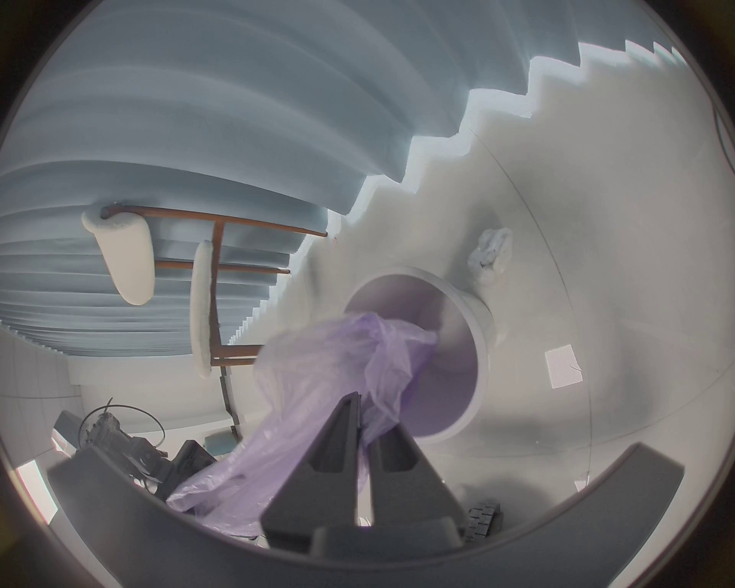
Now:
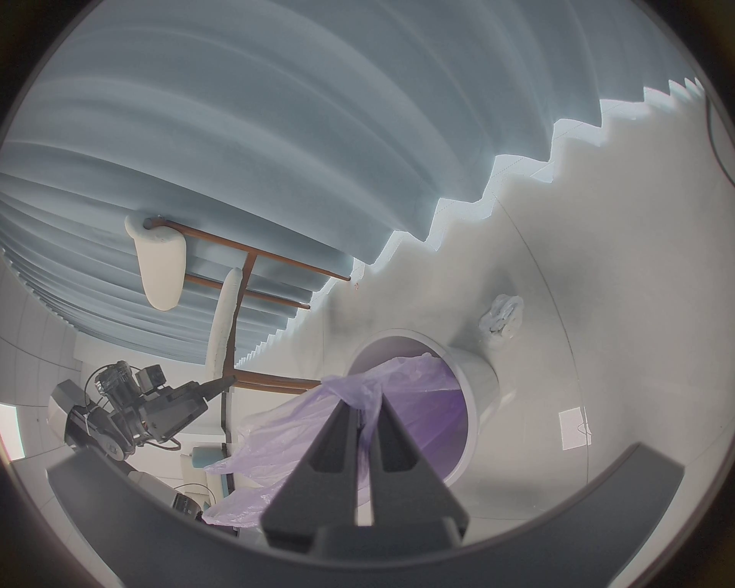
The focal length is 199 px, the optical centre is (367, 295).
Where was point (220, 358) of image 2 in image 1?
[205, 337]
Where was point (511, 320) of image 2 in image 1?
[502, 252]
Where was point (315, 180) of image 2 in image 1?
[276, 129]
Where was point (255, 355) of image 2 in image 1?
[244, 330]
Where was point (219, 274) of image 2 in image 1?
[189, 253]
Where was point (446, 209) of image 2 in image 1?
[421, 146]
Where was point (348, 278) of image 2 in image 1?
[325, 233]
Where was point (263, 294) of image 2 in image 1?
[238, 266]
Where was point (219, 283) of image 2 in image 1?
[191, 261]
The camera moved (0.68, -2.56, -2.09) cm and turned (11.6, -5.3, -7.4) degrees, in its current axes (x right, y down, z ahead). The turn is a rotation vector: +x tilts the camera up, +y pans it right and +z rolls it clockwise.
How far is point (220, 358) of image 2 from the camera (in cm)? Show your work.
Match in image 1: (205, 337)
Lens distortion: too large to triangulate
Estimated depth ≈ 37.0 cm
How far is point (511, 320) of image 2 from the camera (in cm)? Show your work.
Match in image 1: (502, 252)
Lens distortion: too large to triangulate
Estimated depth ≈ 29.0 cm
